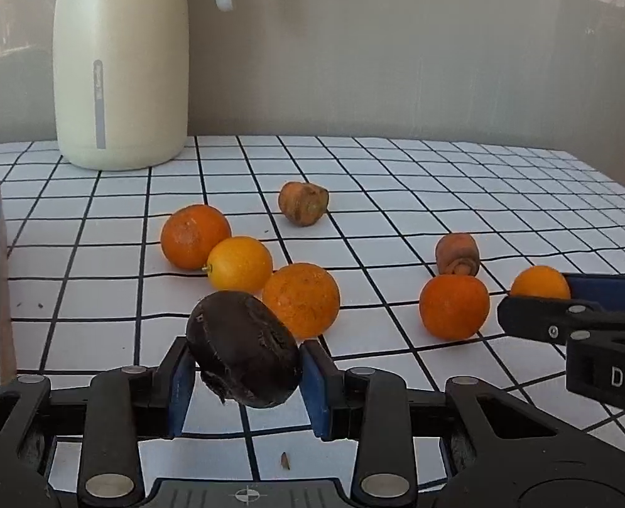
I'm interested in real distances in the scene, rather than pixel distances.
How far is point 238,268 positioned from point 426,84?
17.75 inches

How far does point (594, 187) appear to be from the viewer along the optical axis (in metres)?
0.536

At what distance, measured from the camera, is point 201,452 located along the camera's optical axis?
173 mm

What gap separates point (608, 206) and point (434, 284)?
1.261ft

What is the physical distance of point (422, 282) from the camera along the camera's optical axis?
303 millimetres

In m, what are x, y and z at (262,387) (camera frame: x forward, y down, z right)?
(0.130, 0.038, -0.014)

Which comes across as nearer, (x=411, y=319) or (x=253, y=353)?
(x=253, y=353)

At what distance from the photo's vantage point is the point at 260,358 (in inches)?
5.11

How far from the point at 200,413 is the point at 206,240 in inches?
4.22

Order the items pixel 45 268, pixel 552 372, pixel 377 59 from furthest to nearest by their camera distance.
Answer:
pixel 377 59
pixel 45 268
pixel 552 372

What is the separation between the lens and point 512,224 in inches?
15.77

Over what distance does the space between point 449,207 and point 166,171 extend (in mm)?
260

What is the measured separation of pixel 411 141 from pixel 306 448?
1.533ft

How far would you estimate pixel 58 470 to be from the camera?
14.5 cm

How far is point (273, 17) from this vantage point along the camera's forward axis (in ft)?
1.616

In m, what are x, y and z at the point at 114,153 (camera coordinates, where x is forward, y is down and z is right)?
(0.385, -0.089, -0.174)

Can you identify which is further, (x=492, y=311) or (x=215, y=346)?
(x=492, y=311)

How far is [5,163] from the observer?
0.390 meters

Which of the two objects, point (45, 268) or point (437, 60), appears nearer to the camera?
point (45, 268)

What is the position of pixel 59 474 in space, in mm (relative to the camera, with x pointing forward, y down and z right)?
(144, 84, -92)

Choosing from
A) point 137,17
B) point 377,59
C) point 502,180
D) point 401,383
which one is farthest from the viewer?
point 377,59

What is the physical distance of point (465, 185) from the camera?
469 millimetres

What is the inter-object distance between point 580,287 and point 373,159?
12.91 inches
